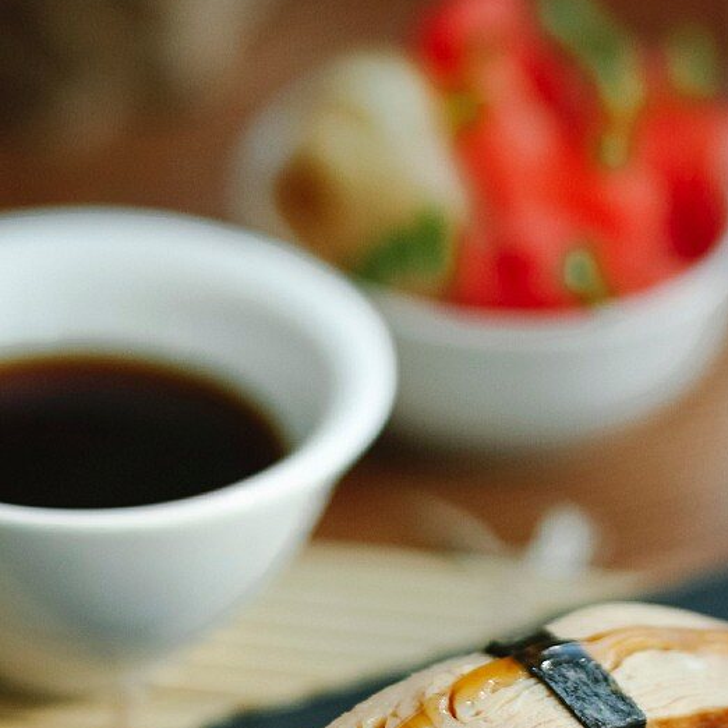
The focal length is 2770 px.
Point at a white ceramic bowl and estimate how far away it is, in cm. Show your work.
Pixel: (546, 349)
Opposite edges: (237, 216), (706, 363)
Size in pixels = √((706 - 237)² + (363 - 216)²) = 491 px
Physical size ≈ 7.9 cm
Depth = focal length · physical size / size in pixels = 2770 · 7.9 / 491 = 44.6 cm
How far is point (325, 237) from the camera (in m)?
0.447
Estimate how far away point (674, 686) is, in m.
0.352
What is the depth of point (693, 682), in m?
0.354
